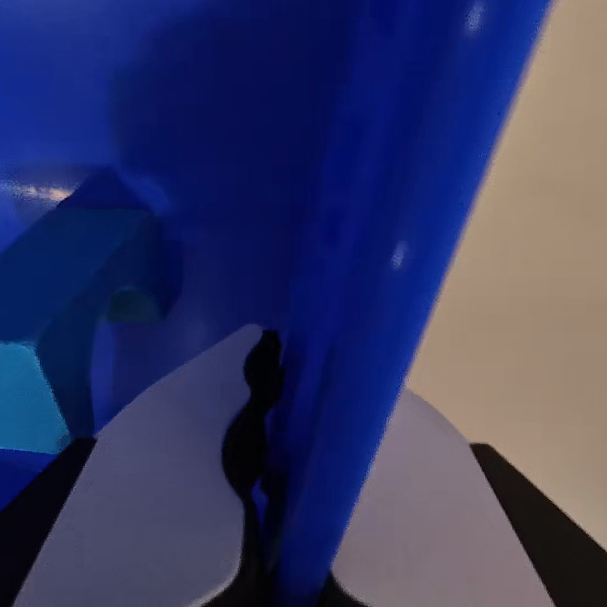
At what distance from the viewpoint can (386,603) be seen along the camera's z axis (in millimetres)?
67

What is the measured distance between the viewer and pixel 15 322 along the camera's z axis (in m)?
0.12

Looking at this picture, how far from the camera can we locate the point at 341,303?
0.229 feet

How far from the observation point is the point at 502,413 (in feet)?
1.09

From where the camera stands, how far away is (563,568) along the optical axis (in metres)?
0.07

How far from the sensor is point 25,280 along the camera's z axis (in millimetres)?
133

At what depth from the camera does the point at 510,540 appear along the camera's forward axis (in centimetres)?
7.6
